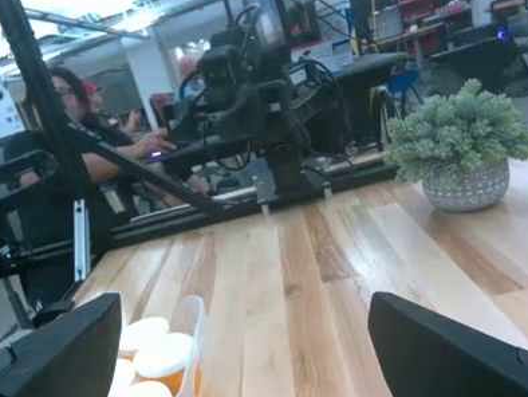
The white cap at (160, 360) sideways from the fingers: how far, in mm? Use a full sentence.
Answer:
The lateral move that lines the hand up with the white cap at (160, 360) is 43mm left.
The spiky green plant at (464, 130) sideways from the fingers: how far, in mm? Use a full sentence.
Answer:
The lateral move that lines the hand up with the spiky green plant at (464, 130) is 259mm right.
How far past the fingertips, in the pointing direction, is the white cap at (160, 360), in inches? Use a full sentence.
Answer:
For the fingertips to be even with the white cap at (160, 360), the arm must advance 6.2in.
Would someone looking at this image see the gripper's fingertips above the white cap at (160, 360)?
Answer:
Yes.
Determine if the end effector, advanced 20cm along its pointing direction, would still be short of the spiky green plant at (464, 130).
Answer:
Yes.
